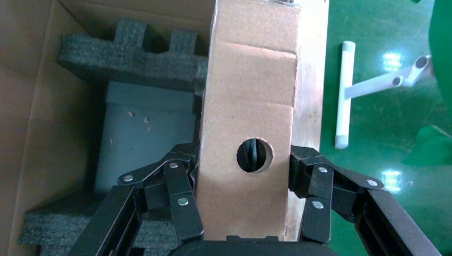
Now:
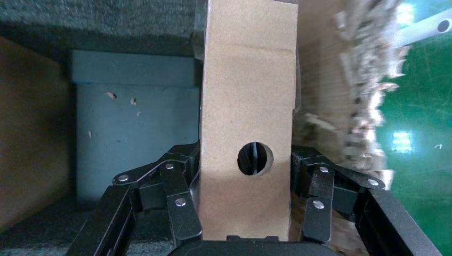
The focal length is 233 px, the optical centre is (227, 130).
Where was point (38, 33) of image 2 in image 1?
[93, 70]
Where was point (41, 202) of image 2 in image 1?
[69, 189]
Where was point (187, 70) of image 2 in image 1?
[188, 101]
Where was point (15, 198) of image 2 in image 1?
[56, 182]
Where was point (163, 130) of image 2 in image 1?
[166, 143]
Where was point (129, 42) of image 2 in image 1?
[151, 80]
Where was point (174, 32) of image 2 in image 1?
[182, 77]
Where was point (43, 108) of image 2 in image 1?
[81, 119]
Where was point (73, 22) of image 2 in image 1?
[118, 66]
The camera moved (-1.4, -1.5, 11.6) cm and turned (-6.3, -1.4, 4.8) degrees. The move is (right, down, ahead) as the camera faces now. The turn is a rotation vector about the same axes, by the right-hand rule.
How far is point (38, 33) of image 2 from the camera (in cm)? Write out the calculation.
In image 1: (93, 70)
Lens distortion: small
Without the rotation = (93, 70) rotated by (6.3, 1.4, -4.8) degrees = (91, 54)
Disparity in x = 91 - 38 = 53 px
Pixels from centre = 91 - 227 = -136 px
Depth = (focal length · move right - pixels from centre · move ahead) / disparity = (233 · (-1.4) - (-136) · 11.6) / 53 = (-326.2 - (-1577.6)) / 53 = 1251.4 / 53 = 23.6 cm
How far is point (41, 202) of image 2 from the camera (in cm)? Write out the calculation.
In image 1: (69, 189)
Lens distortion: small
Without the rotation = (69, 189) rotated by (6.3, 1.4, -4.8) degrees = (85, 174)
Disparity in x = 85 - 41 = 44 px
Pixels from centre = 85 - 227 = -142 px
Depth = (focal length · move right - pixels from centre · move ahead) / disparity = (233 · (-1.4) - (-142) · 11.6) / 44 = (-326.2 - (-1647.2)) / 44 = 1321 / 44 = 30.0 cm
